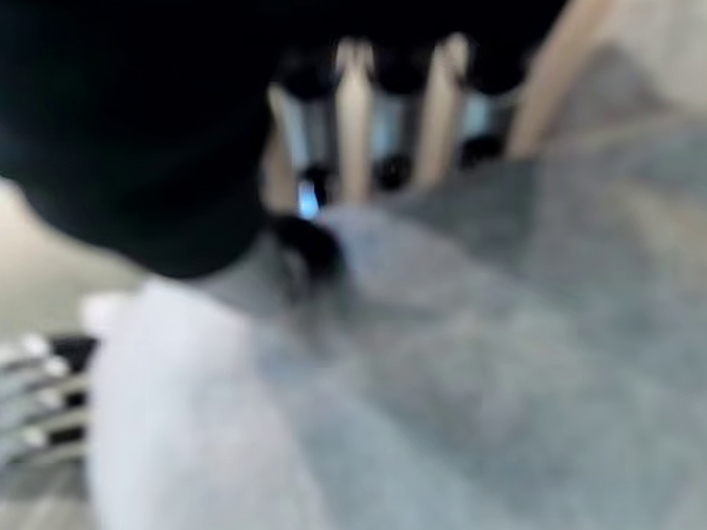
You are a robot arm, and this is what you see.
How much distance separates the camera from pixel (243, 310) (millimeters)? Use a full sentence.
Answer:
Relative to the camera, pixel (243, 310) sits at a depth of 99 mm.
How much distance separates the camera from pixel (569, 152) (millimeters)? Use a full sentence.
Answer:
Relative to the camera, pixel (569, 152) sits at a depth of 97 mm.
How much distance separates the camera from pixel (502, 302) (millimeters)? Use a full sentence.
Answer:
Relative to the camera, pixel (502, 302) sits at a depth of 92 mm.
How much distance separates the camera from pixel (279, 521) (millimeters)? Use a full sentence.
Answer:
Relative to the camera, pixel (279, 521) sits at a depth of 90 mm.
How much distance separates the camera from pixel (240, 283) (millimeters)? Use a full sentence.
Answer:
Relative to the camera, pixel (240, 283) sits at a depth of 86 mm.
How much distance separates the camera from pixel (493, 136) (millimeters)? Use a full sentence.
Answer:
Relative to the camera, pixel (493, 136) sits at a depth of 111 mm.
